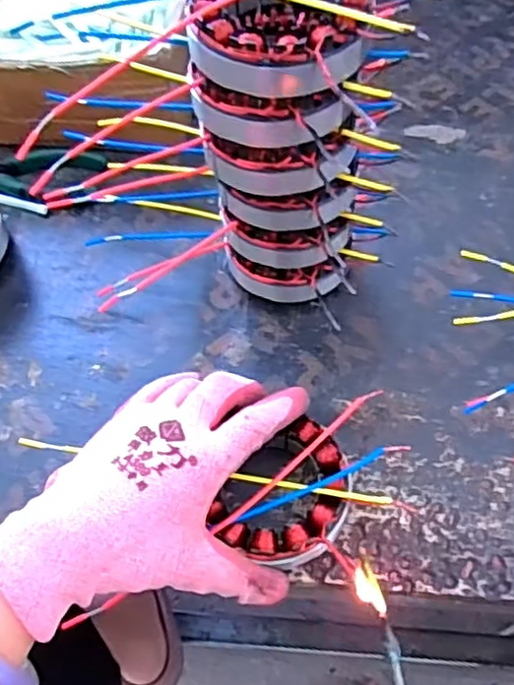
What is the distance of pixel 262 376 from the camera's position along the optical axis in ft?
1.400

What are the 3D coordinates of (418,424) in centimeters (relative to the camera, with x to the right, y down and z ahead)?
(9.9, 5.0, 40.3)

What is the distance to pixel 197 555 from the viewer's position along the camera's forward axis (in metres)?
0.315

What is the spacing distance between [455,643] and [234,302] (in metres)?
0.479

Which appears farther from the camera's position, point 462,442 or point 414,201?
point 414,201

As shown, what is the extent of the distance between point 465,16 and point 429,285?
32.1cm

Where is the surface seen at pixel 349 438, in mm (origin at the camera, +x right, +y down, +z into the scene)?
(55, 58, 398)

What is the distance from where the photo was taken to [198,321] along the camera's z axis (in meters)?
0.453

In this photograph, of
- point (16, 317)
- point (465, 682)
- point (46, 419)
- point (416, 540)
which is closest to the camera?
point (416, 540)

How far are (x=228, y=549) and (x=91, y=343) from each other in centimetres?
18.4

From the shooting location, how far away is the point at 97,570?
0.944 ft

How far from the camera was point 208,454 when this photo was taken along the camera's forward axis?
1.048ft

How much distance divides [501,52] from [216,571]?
51.0 cm

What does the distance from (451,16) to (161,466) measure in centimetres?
52.9

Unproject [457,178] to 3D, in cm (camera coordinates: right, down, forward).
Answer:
(15.4, -12.6, 51.2)

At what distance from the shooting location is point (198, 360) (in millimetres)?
432

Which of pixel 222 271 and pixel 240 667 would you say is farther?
pixel 240 667

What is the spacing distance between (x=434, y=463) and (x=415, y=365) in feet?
0.217

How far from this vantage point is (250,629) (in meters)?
0.732

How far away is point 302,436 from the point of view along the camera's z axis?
0.373 meters

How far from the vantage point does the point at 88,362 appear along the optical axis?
0.439 meters

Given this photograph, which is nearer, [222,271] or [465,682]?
[222,271]

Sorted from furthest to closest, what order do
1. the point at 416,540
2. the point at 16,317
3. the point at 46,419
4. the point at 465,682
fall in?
the point at 465,682, the point at 16,317, the point at 46,419, the point at 416,540
